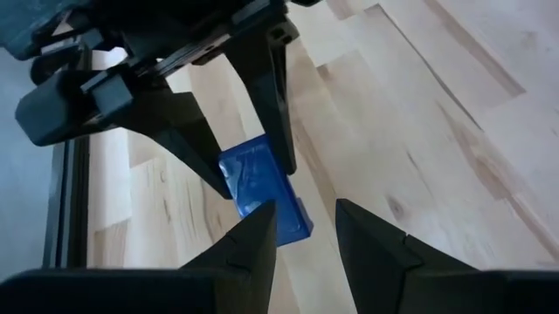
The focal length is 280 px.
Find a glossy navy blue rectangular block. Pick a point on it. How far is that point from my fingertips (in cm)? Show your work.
Where the fingertips would meet: pixel (308, 209), depth ≈ 11.0 cm
Glossy navy blue rectangular block: pixel (258, 184), depth ≈ 15.3 cm
Forward = object depth - fingertip depth = 15.3 - 11.0 = 4.3 cm
Right of the fingertips ≈ -2.3 cm
Down from the fingertips ≈ -0.6 cm
Distance = √(forward² + right² + down²) = √(4.3² + (-2.3)² + (-0.6)²) = 4.9 cm
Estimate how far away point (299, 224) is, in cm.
15.2
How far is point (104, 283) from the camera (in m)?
0.035
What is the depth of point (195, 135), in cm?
16.3
